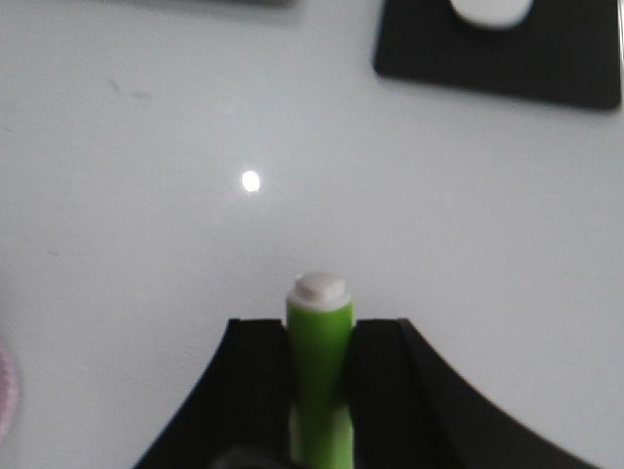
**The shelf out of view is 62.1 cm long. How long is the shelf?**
62.1 cm

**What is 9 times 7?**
63

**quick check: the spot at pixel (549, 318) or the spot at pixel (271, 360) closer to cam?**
The spot at pixel (271, 360).

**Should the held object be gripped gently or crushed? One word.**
Gently

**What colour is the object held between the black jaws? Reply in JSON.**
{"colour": "green"}

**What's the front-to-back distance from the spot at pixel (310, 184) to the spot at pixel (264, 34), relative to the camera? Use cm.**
5.2 cm.

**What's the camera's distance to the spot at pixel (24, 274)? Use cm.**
30.8 cm.

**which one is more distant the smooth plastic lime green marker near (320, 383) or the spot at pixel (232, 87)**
The spot at pixel (232, 87).

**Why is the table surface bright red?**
It isn't; it's pale grey.

